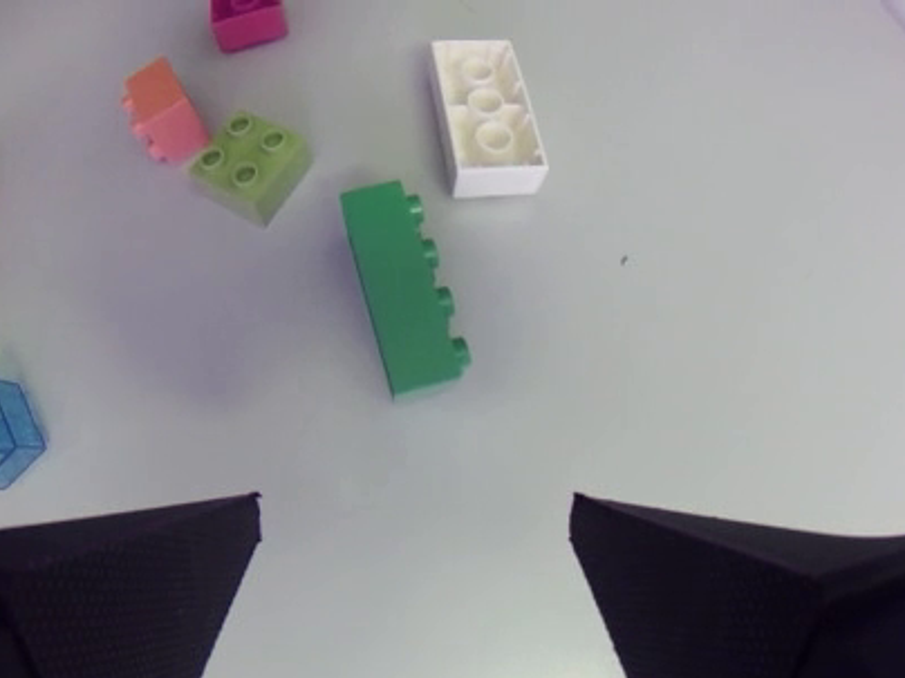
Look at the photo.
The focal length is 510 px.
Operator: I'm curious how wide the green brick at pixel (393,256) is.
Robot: 1.9 centimetres.
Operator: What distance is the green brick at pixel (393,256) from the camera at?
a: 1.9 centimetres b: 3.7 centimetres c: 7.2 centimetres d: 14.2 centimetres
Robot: d
